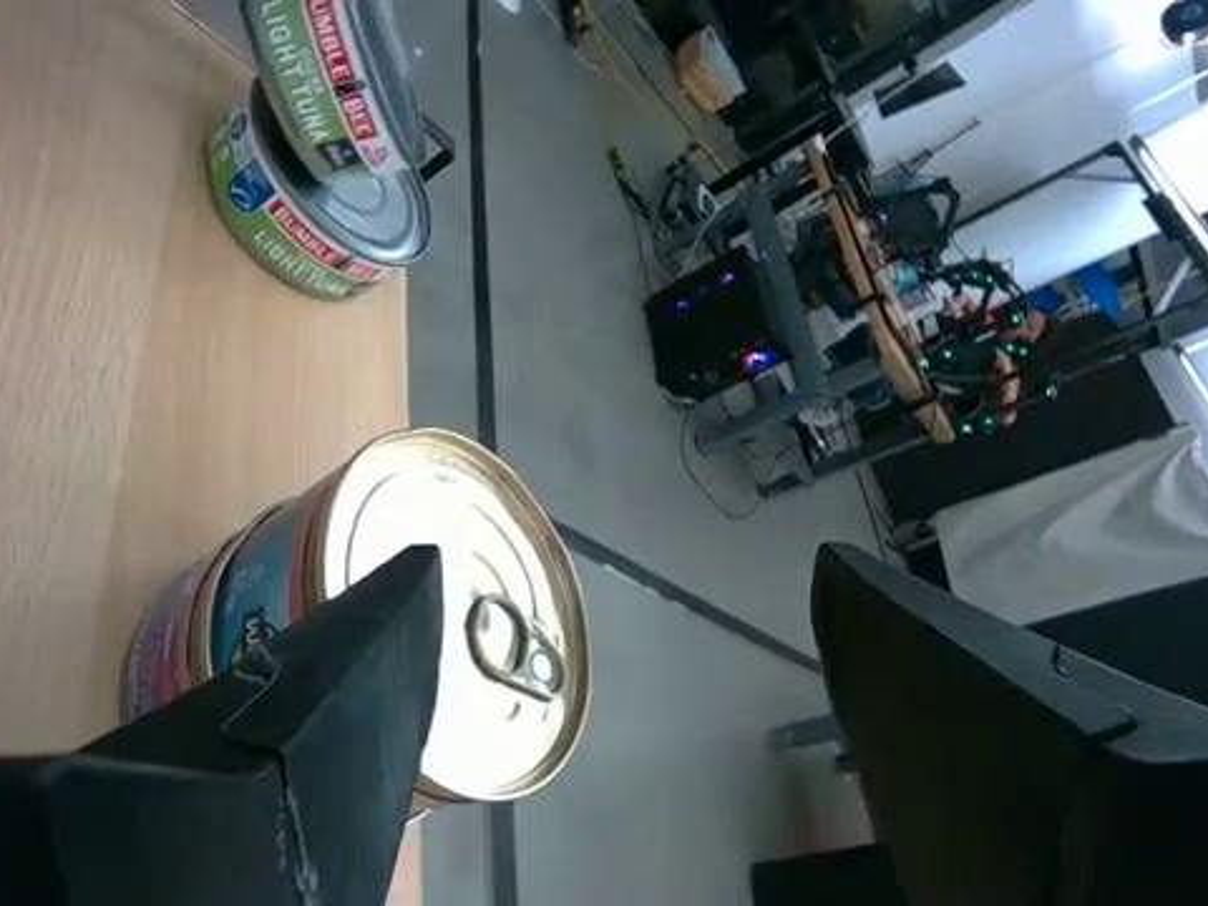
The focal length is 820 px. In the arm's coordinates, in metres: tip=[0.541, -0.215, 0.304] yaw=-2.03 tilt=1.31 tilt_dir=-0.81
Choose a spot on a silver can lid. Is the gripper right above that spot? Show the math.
Silver can lid: pixel (431, 492)
Spot straight below the gripper: (63, 827)
Gap right in the picture ≈ 0.016 m
Gap up in the picture ≈ 0.064 m
Picture right, in the arm's axes = (cos(yaw), sin(yaw)) = (cos(-2.03), sin(-2.03)) = (-0.443, -0.896)
Picture up, in the arm's axes = (-sin(yaw), cos(yaw)) = (0.896, -0.443)
Move = gap right × picture right + gap up × picture up = 0.016 × (-0.443, -0.896) + 0.064 × (0.896, -0.443) = (0.050, -0.043) m
New position = tip + move = (0.541, -0.215) + (0.050, -0.043) = (0.591, -0.258) m
Length of the move = √(0.050² + (-0.043)²) = 0.066 m
Lined up (within 0.02 m)? 0.066 ≥ 0.02, so no
